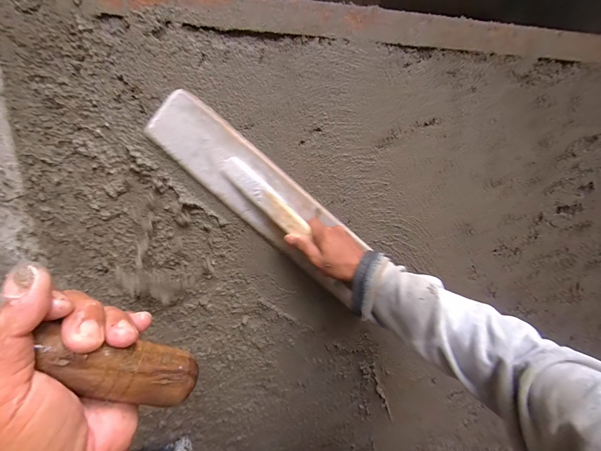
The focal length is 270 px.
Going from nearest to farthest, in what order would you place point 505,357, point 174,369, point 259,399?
point 174,369, point 505,357, point 259,399

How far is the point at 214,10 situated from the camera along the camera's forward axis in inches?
14.16

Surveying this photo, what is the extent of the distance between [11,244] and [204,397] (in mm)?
424

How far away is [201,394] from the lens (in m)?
0.548

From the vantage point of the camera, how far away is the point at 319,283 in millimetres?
513

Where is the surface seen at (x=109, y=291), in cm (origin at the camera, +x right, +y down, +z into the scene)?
(-32.0, 11.0, 45.3)

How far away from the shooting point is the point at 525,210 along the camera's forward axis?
55.9 cm

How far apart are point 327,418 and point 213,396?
0.887ft

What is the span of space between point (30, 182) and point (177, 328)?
0.316 metres

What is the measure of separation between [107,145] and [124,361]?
13.51 inches

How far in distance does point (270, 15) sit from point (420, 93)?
259mm

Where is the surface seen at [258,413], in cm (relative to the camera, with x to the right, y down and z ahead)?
(-9.1, 40.7, 58.7)

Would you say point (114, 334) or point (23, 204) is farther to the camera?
point (23, 204)

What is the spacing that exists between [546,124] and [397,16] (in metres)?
0.363

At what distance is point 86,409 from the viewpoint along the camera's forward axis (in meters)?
0.155

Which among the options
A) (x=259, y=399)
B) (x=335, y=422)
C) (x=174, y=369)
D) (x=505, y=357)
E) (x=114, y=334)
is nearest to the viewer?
(x=114, y=334)

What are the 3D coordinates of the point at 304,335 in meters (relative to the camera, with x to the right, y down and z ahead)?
(0.008, 0.222, 0.550)

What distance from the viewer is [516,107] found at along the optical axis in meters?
0.482

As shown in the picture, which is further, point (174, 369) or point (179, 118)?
point (179, 118)

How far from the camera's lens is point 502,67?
0.455 meters

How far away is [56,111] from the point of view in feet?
1.203

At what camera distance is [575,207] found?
57.8 cm

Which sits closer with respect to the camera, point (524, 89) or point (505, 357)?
point (505, 357)
